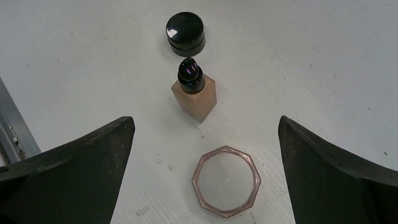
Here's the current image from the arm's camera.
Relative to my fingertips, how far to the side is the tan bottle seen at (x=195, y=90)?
left 1.4 cm
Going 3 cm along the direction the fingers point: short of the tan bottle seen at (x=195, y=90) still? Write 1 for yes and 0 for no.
1
